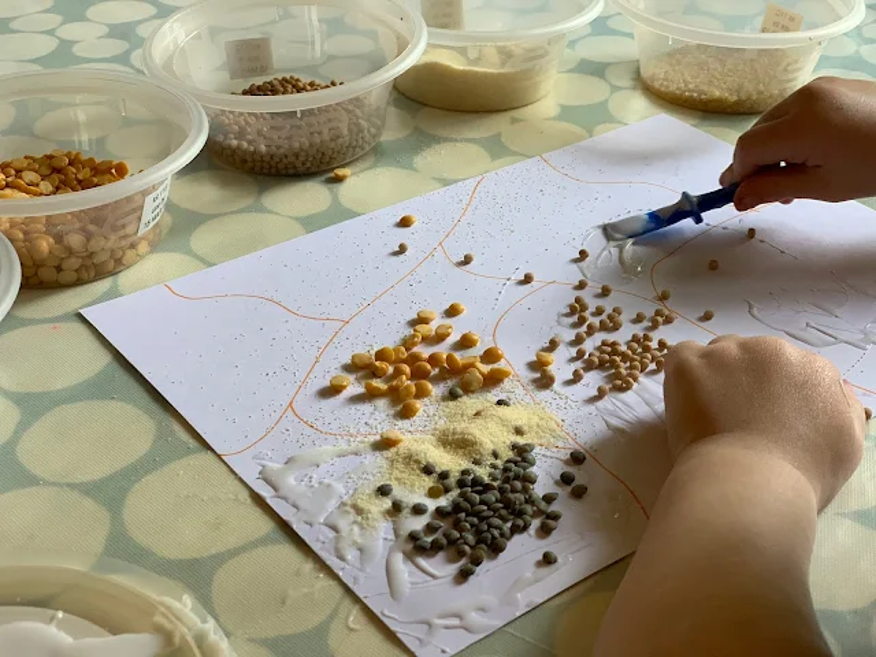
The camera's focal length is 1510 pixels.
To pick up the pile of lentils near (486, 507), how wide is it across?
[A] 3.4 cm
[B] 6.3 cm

[B]

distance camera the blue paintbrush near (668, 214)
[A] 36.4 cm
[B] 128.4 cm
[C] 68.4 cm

[C]

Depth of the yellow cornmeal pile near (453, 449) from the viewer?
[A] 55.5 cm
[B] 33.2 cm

[A]

